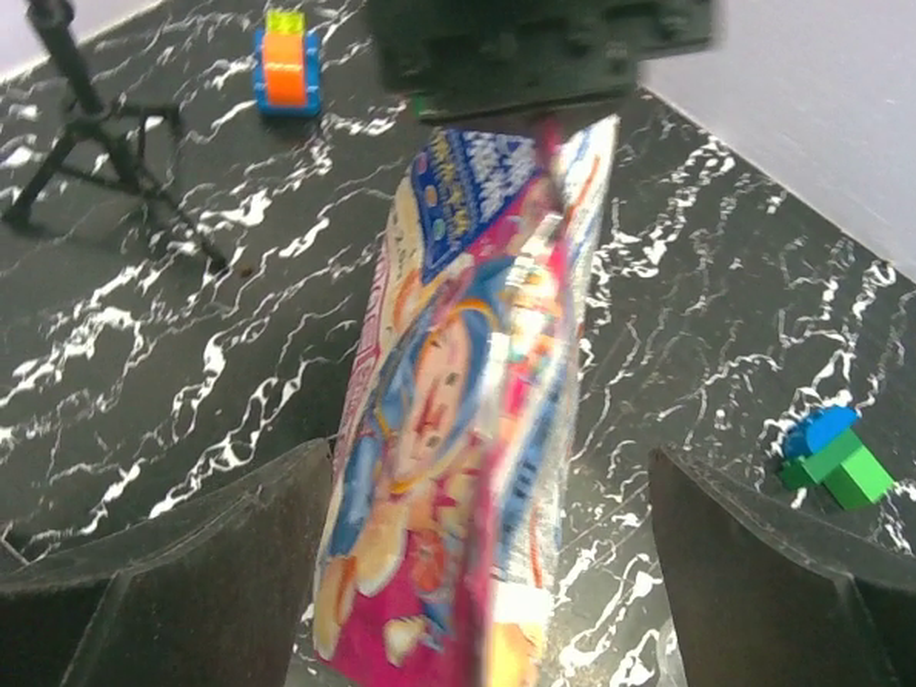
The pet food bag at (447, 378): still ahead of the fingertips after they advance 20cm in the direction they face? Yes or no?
No

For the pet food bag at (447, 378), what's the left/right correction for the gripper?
Approximately 1.6cm to the left.

